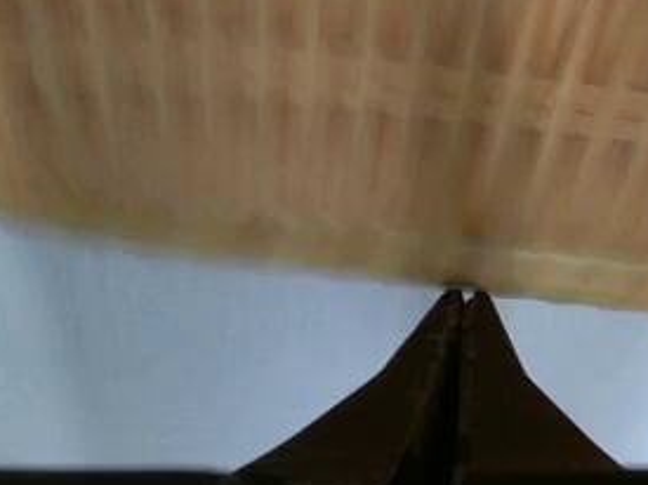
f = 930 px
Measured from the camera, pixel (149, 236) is 16.3cm away.
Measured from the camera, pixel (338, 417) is 9.4cm away.
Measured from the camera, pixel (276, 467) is 8.2cm away.
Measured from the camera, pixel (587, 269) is 16.5cm away.
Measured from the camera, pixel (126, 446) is 18.8cm away.
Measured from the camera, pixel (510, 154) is 15.3cm away.
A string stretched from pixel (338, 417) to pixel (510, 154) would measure 7.3cm.
